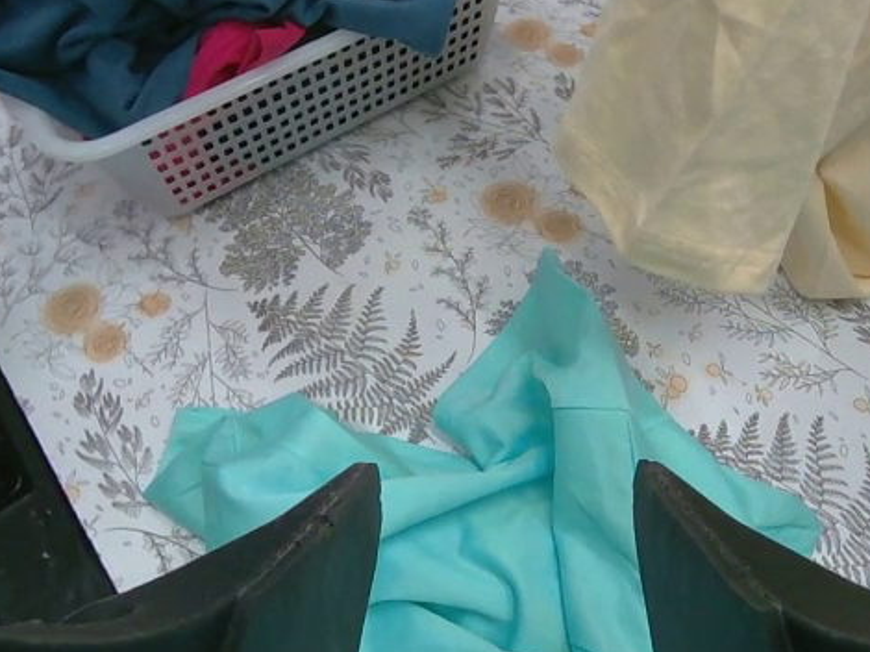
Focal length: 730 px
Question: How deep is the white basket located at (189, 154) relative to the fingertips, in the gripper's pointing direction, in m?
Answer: About 0.323 meters.

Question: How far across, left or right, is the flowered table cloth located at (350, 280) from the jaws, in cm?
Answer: Left 10.9 centimeters.

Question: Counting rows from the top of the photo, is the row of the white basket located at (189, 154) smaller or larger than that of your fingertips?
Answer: Smaller.

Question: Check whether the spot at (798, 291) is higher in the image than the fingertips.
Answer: Yes.

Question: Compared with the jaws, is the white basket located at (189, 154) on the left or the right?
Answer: Left.

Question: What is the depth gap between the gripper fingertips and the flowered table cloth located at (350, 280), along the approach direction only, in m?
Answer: About 0.285 meters.

